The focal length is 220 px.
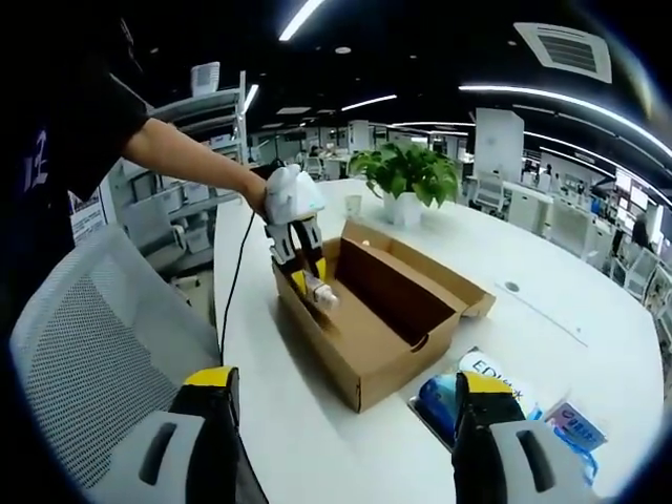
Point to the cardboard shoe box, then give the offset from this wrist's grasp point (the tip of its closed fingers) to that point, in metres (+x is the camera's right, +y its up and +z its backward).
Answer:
(368, 315), offset (0.025, -0.025, -0.252)

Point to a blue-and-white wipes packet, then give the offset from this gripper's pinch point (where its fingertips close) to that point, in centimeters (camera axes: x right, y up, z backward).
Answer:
(439,399), offset (9.0, -8.8, -7.1)

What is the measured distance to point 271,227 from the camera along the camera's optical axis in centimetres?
30.7

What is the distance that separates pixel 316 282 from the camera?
359 millimetres

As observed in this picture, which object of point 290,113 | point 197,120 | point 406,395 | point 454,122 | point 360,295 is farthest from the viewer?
point 290,113

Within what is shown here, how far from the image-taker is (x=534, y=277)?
45.7 cm

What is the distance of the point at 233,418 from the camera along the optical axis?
68 millimetres

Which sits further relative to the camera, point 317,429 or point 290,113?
point 290,113

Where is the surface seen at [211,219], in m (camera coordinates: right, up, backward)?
(-1.692, 0.617, -2.343)

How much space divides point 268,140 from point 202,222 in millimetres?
4317

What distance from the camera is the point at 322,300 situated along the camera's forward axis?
0.34m

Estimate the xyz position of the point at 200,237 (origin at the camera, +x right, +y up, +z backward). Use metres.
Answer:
(-1.632, 0.351, -2.049)

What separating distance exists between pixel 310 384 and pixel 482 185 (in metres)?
3.52

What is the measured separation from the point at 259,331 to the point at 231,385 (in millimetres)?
291

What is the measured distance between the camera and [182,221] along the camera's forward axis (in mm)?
2290

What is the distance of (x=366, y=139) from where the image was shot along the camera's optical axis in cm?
566.2

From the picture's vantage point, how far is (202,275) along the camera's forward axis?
78.21 inches

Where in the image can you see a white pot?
[404,211]

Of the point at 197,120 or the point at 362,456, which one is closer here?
the point at 362,456

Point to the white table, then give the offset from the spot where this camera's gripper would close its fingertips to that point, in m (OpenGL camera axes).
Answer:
(314, 441), offset (-0.049, -0.141, -0.067)

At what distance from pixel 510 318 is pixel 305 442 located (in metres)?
0.41

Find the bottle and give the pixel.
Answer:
[322, 295]
